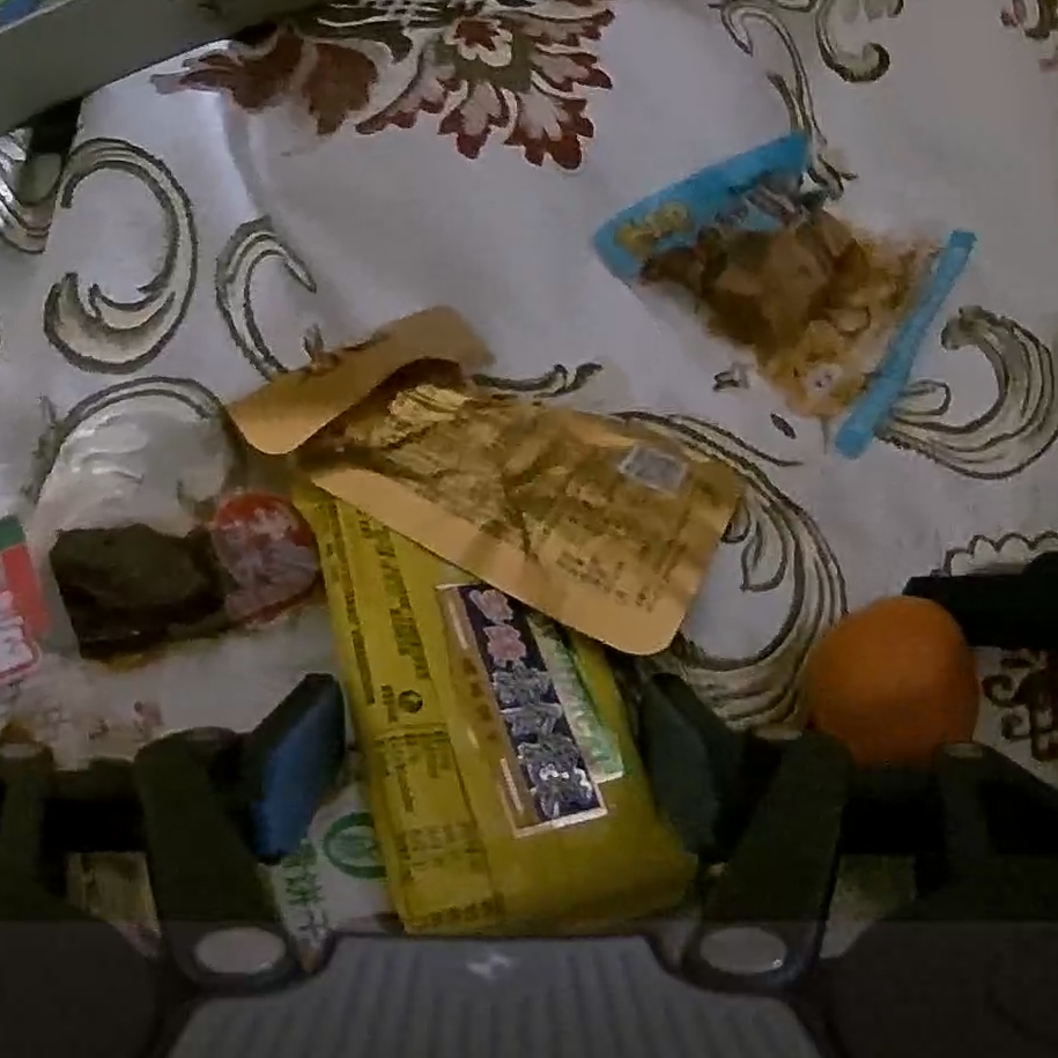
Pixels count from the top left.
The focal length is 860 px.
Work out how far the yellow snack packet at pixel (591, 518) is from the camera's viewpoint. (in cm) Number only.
17.4
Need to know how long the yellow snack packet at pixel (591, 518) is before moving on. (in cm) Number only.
9.8
